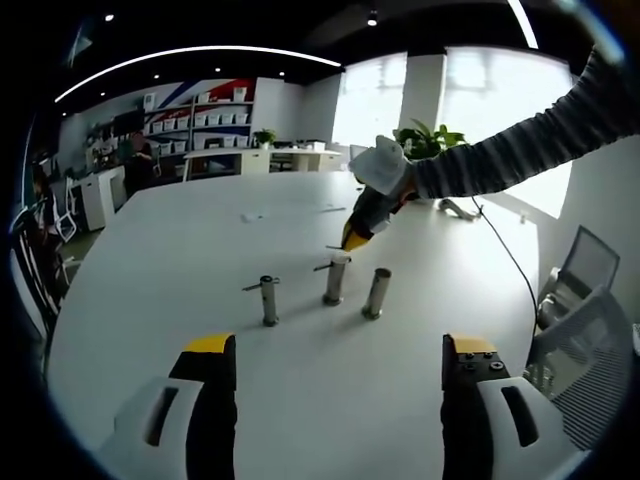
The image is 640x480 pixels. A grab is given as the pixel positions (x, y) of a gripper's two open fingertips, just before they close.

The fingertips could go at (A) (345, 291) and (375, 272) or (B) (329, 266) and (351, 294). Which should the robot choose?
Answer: B

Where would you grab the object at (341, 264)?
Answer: [[312, 279], [361, 282]]

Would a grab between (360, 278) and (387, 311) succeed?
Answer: Yes

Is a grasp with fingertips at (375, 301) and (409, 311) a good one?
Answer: No

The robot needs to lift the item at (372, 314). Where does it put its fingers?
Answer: [[361, 287], [393, 297]]

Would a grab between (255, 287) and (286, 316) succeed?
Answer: Yes

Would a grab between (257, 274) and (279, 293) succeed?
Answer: No

